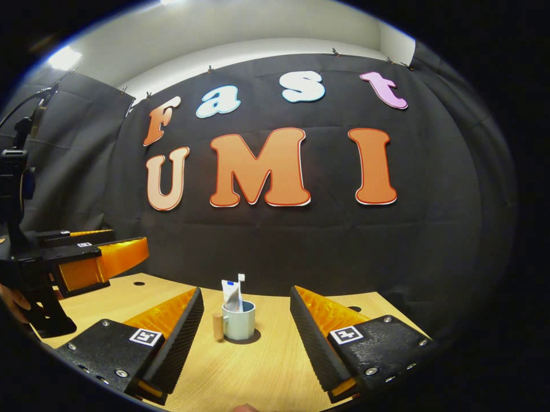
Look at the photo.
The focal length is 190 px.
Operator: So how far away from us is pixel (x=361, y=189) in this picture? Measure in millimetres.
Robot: 525
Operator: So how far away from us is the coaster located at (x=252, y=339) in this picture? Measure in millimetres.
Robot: 328
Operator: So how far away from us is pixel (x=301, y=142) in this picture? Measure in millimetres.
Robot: 567
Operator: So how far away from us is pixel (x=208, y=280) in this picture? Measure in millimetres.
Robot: 658
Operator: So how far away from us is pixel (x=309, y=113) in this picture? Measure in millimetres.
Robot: 572
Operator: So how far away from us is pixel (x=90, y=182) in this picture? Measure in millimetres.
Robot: 592
